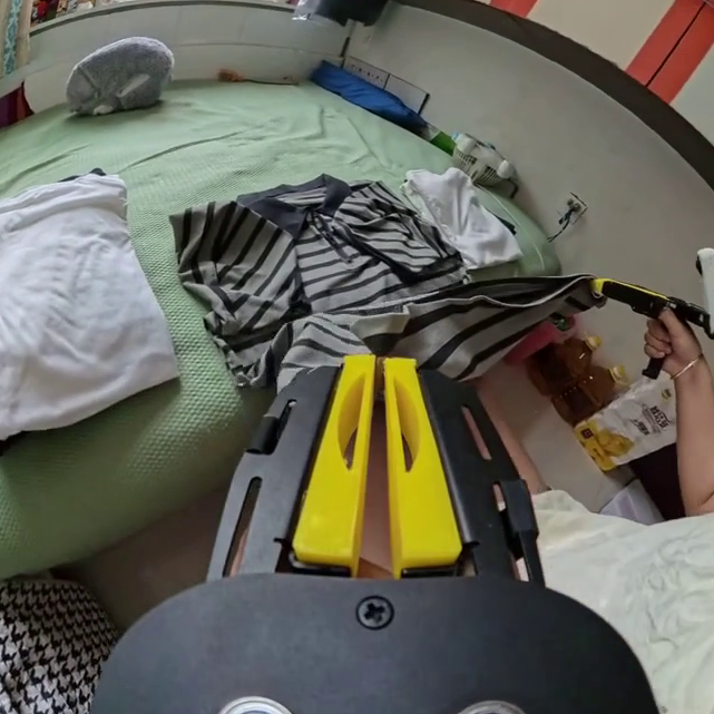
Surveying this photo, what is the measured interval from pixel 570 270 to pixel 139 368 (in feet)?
4.482

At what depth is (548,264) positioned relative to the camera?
34.53 inches

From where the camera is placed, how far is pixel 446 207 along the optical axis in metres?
0.691

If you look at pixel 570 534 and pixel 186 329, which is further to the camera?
pixel 186 329

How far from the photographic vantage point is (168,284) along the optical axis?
408 mm

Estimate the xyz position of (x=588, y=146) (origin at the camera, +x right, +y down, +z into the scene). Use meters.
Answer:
(0.827, -0.793, 0.797)

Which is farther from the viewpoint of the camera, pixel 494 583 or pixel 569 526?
pixel 569 526

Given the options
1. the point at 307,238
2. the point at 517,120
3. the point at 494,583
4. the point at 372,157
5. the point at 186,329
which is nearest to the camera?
the point at 494,583

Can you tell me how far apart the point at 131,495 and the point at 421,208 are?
77.0 centimetres

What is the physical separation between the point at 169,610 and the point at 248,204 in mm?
627

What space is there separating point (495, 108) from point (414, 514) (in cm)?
151.6

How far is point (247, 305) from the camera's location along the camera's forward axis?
410mm

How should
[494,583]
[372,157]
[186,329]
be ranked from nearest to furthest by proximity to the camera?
[494,583] → [186,329] → [372,157]

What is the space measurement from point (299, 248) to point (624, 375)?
49.66 inches

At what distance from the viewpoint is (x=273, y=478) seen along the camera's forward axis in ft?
0.247

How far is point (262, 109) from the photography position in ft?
2.941

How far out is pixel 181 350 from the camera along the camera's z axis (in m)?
0.374

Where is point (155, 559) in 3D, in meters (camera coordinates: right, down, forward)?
(-0.460, 0.439, 0.523)

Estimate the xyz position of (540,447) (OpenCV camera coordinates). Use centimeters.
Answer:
(71.1, 34.5, 104.9)

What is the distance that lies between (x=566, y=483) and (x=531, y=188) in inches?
46.60

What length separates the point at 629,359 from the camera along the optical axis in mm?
946

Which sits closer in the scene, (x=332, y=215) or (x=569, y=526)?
(x=569, y=526)

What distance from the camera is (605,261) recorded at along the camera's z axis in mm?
920
